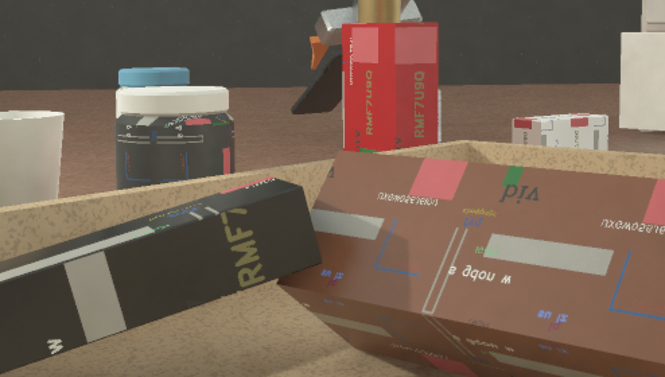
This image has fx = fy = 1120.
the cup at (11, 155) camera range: 77.0 centimeters.
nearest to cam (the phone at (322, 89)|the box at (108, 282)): The box.
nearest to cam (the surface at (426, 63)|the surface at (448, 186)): The surface at (448, 186).
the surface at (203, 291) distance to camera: 48.3 centimeters.
